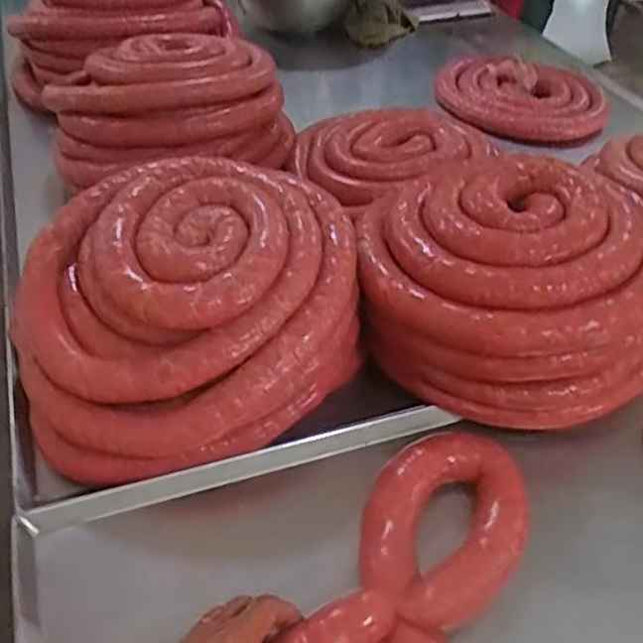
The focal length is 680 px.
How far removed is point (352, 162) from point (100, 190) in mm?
354

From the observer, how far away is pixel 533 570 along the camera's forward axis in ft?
1.834

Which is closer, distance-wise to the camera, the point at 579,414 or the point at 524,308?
the point at 524,308

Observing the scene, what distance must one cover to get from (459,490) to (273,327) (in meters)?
0.226

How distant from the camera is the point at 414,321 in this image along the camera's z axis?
0.616 meters

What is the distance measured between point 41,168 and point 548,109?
889 mm

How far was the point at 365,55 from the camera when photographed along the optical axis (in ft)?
4.501

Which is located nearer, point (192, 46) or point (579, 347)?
point (579, 347)

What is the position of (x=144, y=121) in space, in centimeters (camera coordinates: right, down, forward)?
(-22.7, -25.6, 87.4)

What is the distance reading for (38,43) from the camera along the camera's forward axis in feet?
3.544

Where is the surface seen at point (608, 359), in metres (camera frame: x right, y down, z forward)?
(0.253, 0.034, 0.600)

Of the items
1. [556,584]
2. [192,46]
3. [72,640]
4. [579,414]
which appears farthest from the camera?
[192,46]

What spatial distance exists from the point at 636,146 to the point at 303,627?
68.6 centimetres

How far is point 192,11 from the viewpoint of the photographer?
115.5 cm

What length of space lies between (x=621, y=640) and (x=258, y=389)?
342 mm

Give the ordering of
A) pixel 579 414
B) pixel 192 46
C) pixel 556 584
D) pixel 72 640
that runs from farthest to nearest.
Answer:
pixel 192 46
pixel 579 414
pixel 556 584
pixel 72 640

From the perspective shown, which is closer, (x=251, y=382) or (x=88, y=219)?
(x=251, y=382)

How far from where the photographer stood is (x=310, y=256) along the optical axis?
0.618 metres

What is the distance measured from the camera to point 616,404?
648 millimetres

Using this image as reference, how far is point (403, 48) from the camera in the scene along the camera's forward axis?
4.641 ft

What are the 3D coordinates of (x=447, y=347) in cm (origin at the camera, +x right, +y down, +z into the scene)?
(11.1, 2.3, 60.6)

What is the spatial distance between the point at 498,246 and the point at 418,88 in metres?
1.040

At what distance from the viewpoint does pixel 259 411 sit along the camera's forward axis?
0.586 m
